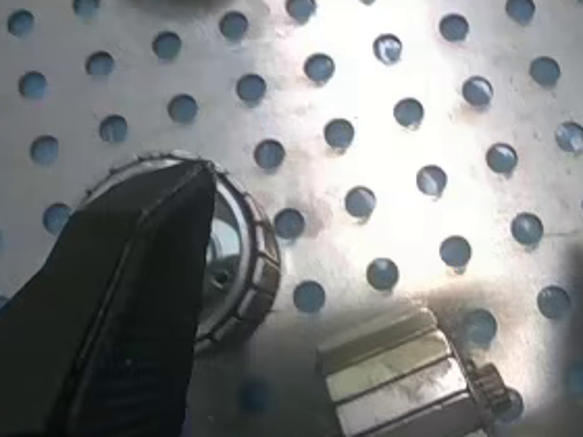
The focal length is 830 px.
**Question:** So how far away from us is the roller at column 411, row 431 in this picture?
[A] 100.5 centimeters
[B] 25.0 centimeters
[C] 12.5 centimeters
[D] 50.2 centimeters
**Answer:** C

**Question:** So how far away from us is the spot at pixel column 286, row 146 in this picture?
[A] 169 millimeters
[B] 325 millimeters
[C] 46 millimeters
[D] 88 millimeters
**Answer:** A

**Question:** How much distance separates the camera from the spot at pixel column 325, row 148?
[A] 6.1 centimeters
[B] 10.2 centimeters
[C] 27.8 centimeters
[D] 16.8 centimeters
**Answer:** D

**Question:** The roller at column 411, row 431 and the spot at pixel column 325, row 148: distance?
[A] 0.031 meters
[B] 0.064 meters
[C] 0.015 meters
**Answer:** B

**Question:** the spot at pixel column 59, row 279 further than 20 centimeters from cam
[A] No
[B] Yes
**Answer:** A

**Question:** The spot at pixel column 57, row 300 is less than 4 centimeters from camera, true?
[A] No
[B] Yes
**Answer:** A

